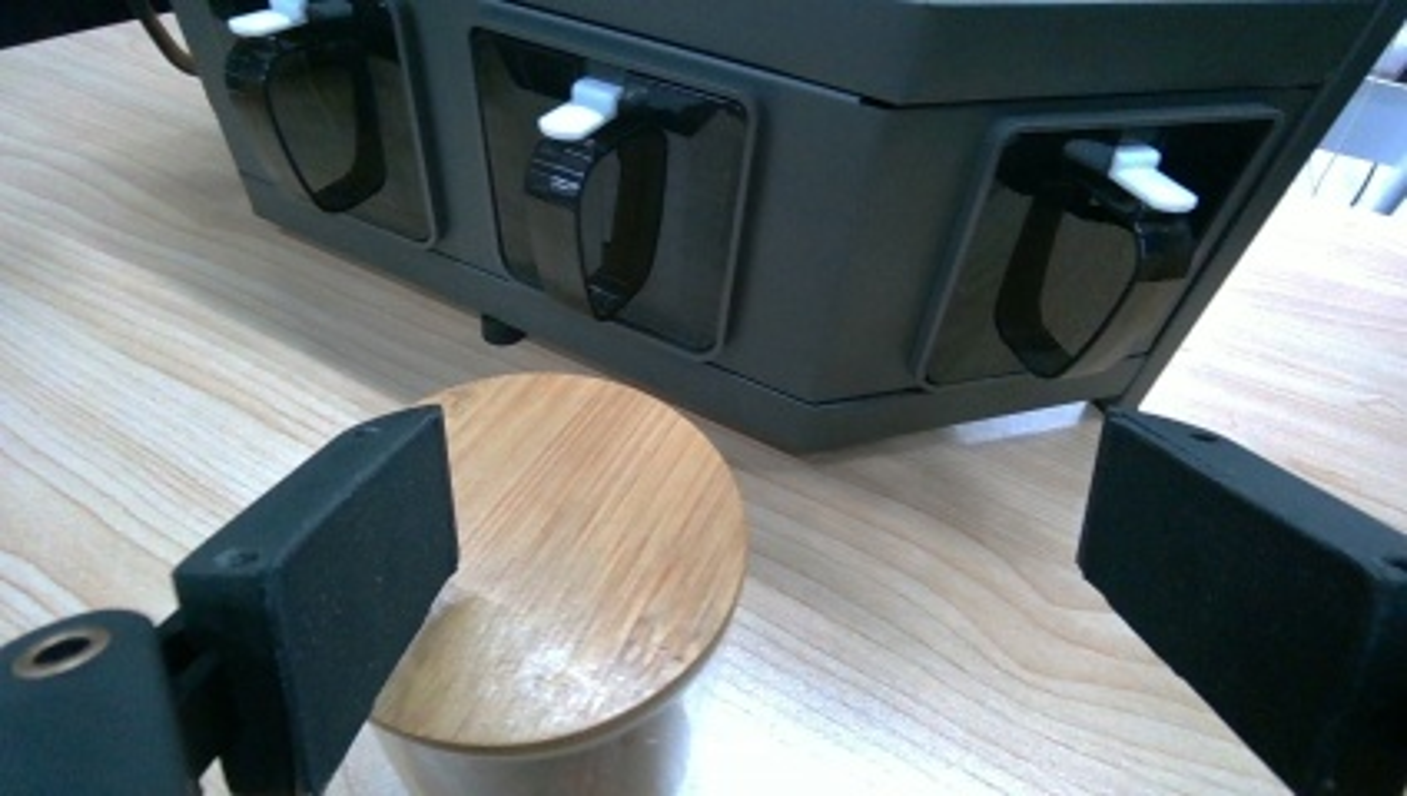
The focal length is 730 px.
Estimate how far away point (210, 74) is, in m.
0.252
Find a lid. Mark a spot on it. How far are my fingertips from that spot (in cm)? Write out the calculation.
Where the fingertips would meet: at (760, 441), depth ~ 11.2 cm
Lid: at (572, 548), depth ~ 10.2 cm
Forward = object depth - fingertip depth = 10.2 - 11.2 = -1.0 cm
Right of the fingertips ~ -2.7 cm
Down from the fingertips ~ 1.5 cm
Straight-line distance = sqrt(forward**2 + right**2 + down**2) = sqrt((-1.0)**2 + (-2.7)**2 + 1.5**2) = 3.2 cm
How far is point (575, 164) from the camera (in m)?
0.167
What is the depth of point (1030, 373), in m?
0.222
